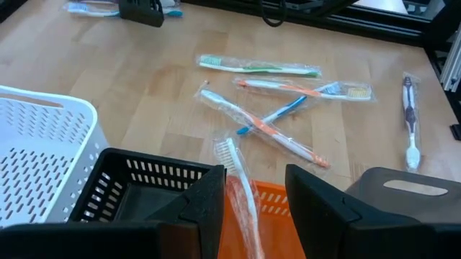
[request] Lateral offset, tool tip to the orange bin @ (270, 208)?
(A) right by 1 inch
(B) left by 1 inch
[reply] A
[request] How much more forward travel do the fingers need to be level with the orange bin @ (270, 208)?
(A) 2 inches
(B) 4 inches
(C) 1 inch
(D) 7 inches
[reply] B
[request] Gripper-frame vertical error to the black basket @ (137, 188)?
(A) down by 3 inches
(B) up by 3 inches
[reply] A
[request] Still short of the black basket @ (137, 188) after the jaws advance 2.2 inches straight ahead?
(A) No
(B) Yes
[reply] B
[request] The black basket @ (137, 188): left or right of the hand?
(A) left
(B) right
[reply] A
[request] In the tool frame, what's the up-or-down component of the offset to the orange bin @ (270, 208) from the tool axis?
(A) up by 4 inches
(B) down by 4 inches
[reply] B
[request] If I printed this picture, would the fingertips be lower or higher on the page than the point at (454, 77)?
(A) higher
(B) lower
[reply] B
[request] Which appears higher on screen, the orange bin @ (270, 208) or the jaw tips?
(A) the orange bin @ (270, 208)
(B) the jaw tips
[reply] B
